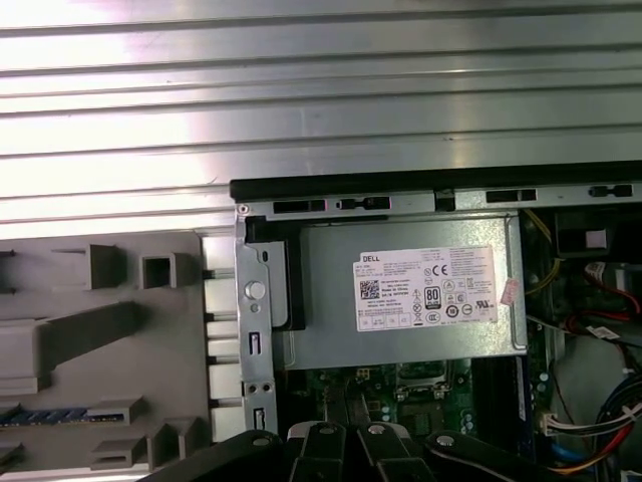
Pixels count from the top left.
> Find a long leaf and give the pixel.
No long leaf in view, so I can't say.
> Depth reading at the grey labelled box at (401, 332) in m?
0.215 m
